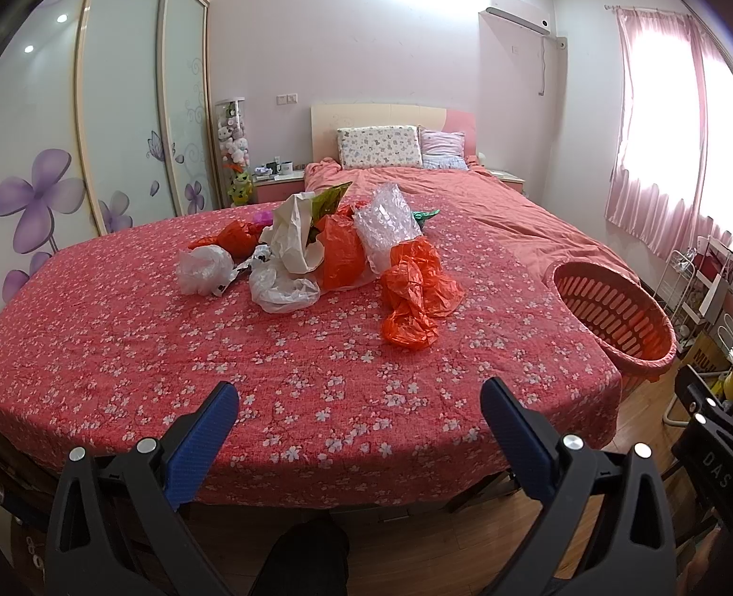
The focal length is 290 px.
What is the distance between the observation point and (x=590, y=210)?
90.34 inches

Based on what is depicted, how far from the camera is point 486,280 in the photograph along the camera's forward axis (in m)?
0.374

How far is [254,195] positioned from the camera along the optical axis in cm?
231.1

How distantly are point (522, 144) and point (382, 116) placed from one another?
166.6cm

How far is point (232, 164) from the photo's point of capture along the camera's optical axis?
83.66 inches

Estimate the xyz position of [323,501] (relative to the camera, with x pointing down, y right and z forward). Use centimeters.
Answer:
(17.8, -3.7, 21.0)

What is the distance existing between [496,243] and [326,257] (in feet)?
1.033

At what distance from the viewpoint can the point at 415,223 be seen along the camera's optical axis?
1.313 feet

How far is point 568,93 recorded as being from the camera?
2.069 m

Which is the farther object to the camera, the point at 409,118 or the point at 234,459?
the point at 409,118

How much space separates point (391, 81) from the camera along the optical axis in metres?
2.106

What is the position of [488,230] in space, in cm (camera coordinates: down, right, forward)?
(-31.0, 56.1, 123.6)

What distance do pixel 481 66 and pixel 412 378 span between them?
3.195 m

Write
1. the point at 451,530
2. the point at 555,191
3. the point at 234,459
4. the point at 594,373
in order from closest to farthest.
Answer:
the point at 234,459 → the point at 594,373 → the point at 451,530 → the point at 555,191

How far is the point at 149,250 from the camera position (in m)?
0.464

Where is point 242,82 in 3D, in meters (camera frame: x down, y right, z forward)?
(-1.884, -1.069, 1.864)

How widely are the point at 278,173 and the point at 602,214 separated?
3153 millimetres

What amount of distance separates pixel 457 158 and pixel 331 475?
2.679 m

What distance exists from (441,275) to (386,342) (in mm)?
118

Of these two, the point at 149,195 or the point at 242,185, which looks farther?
the point at 242,185

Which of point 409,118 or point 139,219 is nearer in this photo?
point 139,219

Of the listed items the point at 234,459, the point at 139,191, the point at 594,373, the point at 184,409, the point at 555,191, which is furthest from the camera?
the point at 555,191

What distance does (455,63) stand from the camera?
204.3 centimetres
